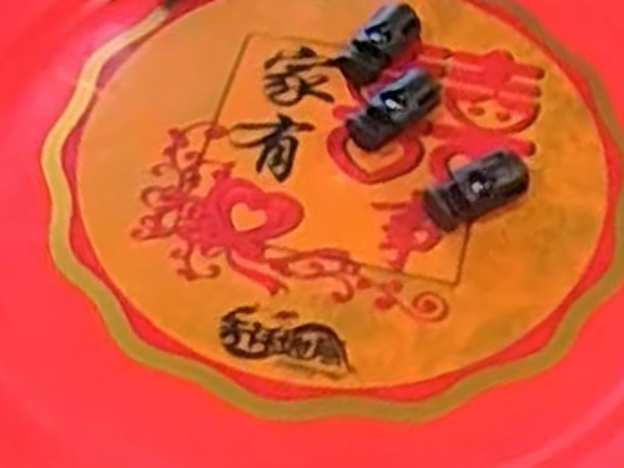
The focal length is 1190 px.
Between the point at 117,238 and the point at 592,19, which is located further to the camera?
the point at 592,19

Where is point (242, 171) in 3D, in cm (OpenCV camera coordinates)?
(-1.9, -1.7, 32.1)

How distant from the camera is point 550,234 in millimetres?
310

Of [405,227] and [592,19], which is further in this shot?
[592,19]

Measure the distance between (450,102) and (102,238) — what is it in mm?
104

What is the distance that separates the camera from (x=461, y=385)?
0.29 metres

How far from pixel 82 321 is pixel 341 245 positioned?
6.8cm

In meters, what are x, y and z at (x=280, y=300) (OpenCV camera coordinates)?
(-0.008, 0.016, 0.297)

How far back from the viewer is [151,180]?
0.32m

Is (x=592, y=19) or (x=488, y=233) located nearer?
(x=488, y=233)

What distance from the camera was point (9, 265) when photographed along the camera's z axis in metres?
0.30

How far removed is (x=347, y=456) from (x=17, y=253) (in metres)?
0.10

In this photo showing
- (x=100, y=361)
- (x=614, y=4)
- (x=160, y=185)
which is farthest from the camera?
(x=614, y=4)

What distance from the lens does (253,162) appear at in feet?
1.06

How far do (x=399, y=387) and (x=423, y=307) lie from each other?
22 mm

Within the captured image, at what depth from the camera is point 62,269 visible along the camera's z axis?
30.4 cm

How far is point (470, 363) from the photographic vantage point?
29.0cm

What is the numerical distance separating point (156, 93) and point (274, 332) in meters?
0.08

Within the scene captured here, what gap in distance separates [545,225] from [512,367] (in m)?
0.04

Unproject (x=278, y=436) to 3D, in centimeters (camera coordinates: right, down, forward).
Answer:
(-0.8, 4.7, 27.8)

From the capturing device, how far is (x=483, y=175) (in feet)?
1.01

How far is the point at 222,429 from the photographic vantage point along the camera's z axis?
279 mm

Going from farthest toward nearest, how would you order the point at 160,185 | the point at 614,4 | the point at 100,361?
the point at 614,4 → the point at 160,185 → the point at 100,361
